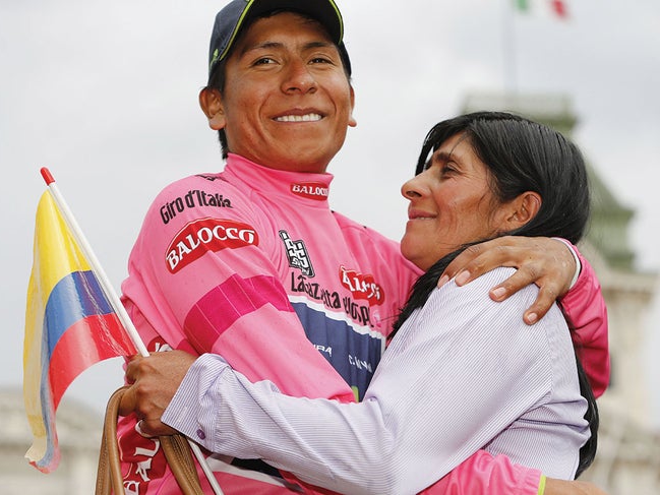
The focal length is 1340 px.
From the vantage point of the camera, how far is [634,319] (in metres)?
54.2

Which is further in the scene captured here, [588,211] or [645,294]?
[645,294]

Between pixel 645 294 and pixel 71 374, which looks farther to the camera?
pixel 645 294

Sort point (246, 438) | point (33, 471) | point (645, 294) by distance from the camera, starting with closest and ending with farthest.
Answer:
point (246, 438)
point (33, 471)
point (645, 294)

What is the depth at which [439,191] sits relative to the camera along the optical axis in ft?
13.8

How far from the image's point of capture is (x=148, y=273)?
410cm

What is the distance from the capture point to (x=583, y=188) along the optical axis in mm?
4261

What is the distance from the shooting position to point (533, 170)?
13.6 feet

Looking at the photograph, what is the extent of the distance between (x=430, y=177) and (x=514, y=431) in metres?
0.95

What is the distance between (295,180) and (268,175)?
9 centimetres

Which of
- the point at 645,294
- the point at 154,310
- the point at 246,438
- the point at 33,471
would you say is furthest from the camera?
the point at 645,294

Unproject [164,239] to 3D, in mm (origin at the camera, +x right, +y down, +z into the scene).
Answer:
(-492, -24, 3987)

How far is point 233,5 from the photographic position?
4422mm

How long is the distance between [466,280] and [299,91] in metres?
1.07

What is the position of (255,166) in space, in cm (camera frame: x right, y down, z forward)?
(-25, -27, 446)

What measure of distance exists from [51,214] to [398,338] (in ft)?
4.24

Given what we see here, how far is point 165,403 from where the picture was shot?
3.68m

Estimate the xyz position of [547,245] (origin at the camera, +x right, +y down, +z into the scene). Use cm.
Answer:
(65, -1, 401)

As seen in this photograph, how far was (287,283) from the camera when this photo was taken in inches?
158

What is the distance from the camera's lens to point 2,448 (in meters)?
43.3

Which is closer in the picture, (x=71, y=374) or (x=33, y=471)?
(x=71, y=374)

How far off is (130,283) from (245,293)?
24.3 inches

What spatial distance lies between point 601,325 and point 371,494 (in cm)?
119
